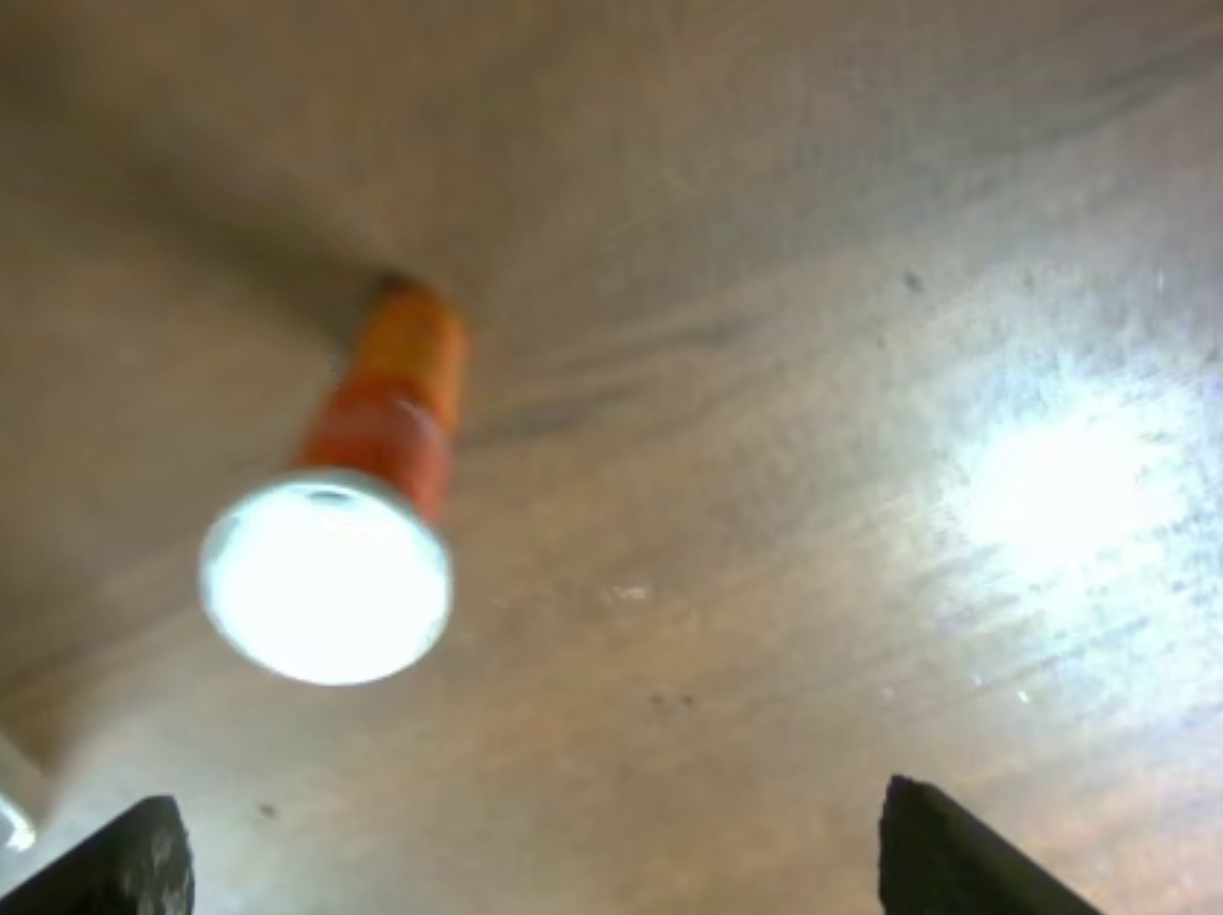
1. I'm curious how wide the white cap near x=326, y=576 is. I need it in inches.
1.4 in.
